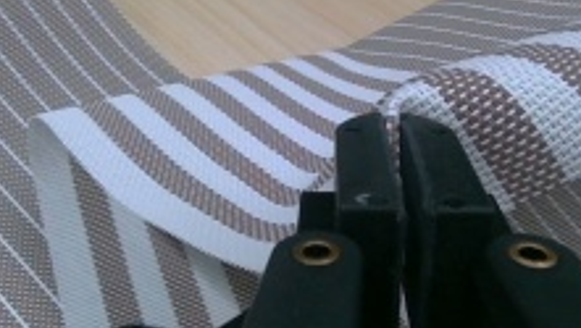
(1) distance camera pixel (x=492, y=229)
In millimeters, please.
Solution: 72 mm.
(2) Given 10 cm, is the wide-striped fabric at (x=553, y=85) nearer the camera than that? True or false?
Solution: False.
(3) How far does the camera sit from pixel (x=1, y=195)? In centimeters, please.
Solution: 25 cm.
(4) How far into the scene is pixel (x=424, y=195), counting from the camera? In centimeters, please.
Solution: 8 cm.
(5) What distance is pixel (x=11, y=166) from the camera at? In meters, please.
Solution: 0.26 m.
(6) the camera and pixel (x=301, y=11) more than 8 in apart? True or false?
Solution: True.
